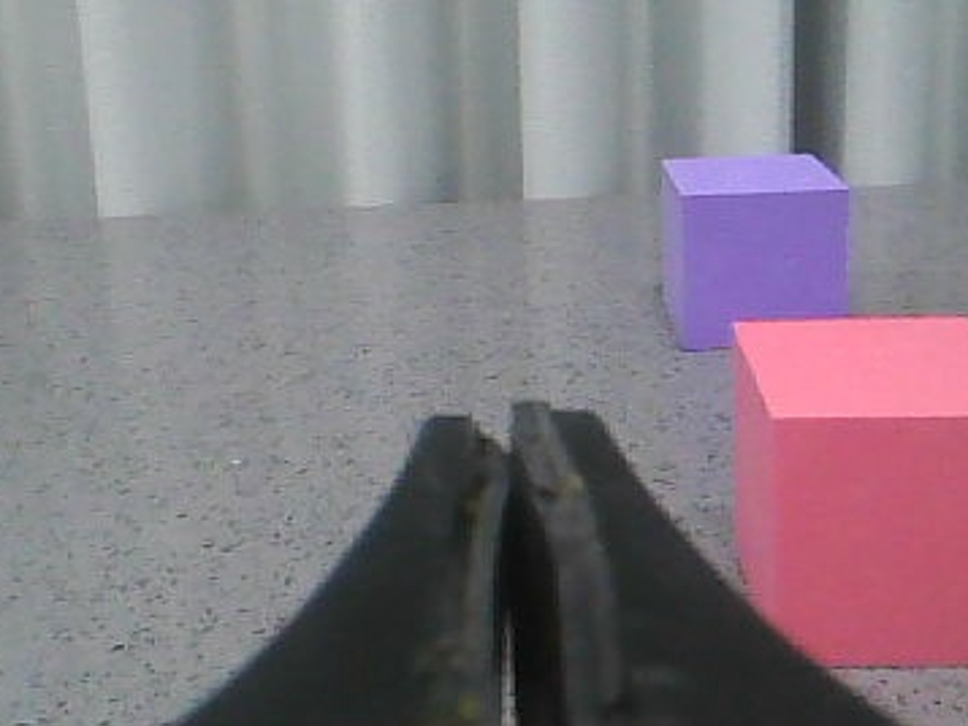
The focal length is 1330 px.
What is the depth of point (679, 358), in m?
0.488
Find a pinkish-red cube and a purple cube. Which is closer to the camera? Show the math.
Pinkish-red cube: at (896, 442), depth ≈ 28.6 cm
Purple cube: at (757, 226), depth ≈ 48.2 cm
Depths: 28.6 < 48.2
Closer: pinkish-red cube
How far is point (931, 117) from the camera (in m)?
0.738
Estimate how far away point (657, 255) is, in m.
0.614
